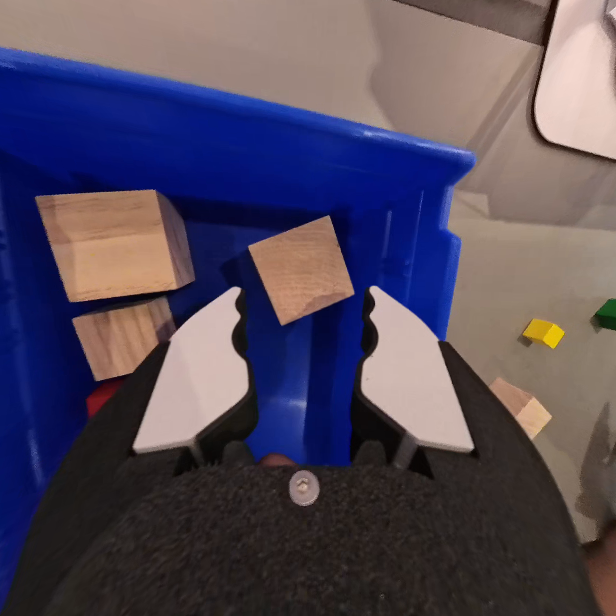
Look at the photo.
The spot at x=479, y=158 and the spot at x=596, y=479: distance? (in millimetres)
464
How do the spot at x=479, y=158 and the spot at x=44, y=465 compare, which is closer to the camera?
spot at x=44, y=465
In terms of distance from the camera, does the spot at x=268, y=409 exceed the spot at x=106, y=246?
Yep
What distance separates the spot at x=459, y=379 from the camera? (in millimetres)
76
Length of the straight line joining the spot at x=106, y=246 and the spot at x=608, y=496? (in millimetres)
660
